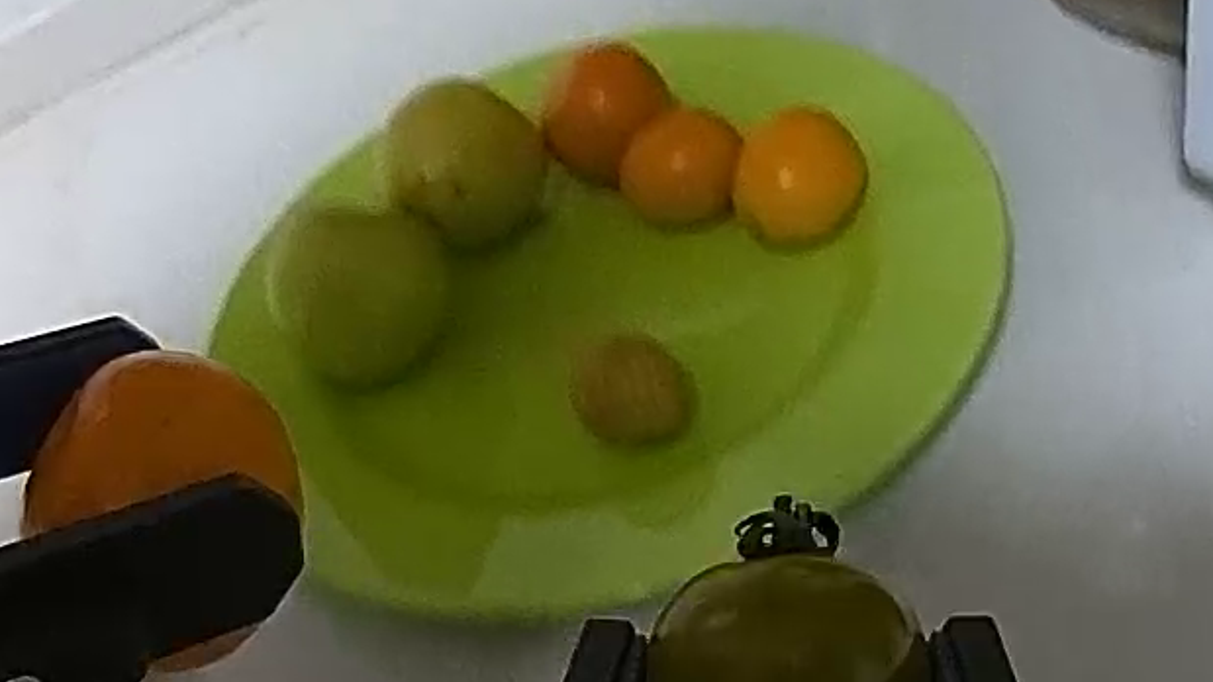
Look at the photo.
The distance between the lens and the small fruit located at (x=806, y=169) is three hundred nine millimetres.
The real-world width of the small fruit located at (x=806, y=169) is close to thirty-six millimetres.
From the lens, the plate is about two hundred seventy-nine millimetres away.
